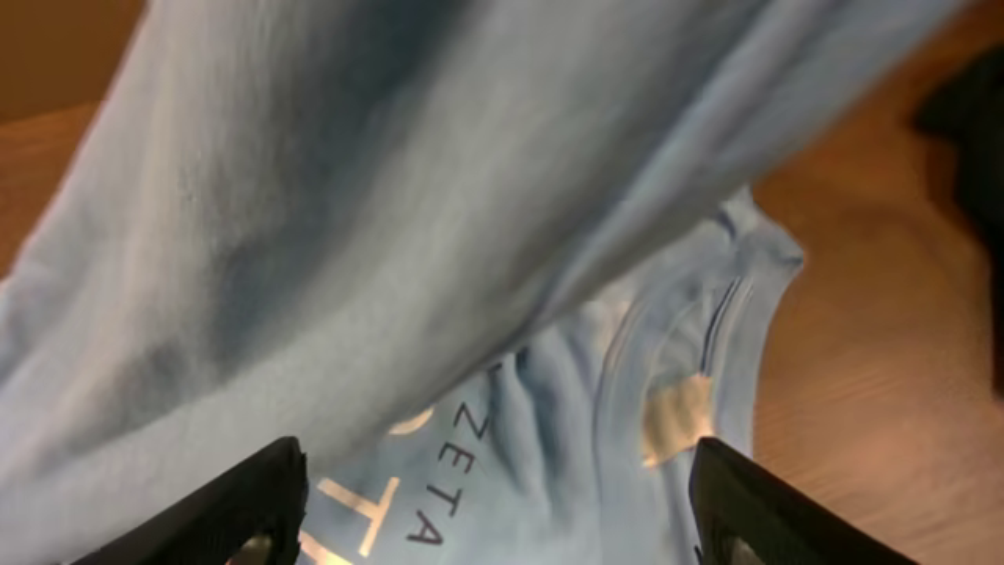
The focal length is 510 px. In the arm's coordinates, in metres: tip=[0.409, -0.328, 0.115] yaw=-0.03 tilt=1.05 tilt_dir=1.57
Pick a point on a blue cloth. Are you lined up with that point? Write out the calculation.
Blue cloth: pixel (510, 477)
Where the gripper would land if lowered vertically: (517, 547)
Offset right in the image ≈ -0.002 m
Offset up in the image ≈ 0.026 m
Image right, in the arm's axes = (cos(yaw), sin(yaw)) = (cos(-0.03), sin(-0.03)) = (1.000, -0.030)
Image up, in the arm's axes = (-sin(yaw), cos(yaw)) = (0.030, 1.000)
Move = offset right × image right + offset up × image up = -0.002 × (1.000, -0.030) + 0.026 × (0.030, 1.000) = (-0.001, 0.026) m
Goal = tip + move = (0.409, -0.328) + (-0.001, 0.026) = (0.408, -0.302) m
Length of the move = √((-0.001)² + 0.026²) = 0.026 m
Lined up (within 0.02 m)? 0.026 ≥ 0.02, so no
